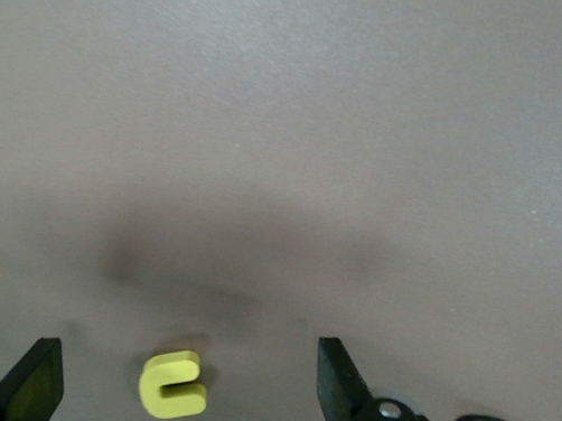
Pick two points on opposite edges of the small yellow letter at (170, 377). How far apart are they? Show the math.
Actual size ≈ 2.5 cm
Opposite edges: (166, 354), (177, 417)
Size in the image = √((177 − 166)² + (417 − 354)²) = 64 px
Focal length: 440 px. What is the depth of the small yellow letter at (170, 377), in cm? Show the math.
Depth = focal length × actual size ÷ size in the image = 440 × 2.5 ÷ 64 = 17.2 cm
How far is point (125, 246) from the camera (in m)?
0.165
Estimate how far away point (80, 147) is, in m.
0.159
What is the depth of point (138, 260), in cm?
16.5
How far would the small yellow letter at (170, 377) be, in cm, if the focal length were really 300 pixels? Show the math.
Depth = focal length × actual size ÷ size in the image = 300 × 2.5 ÷ 64 = 11.7 cm
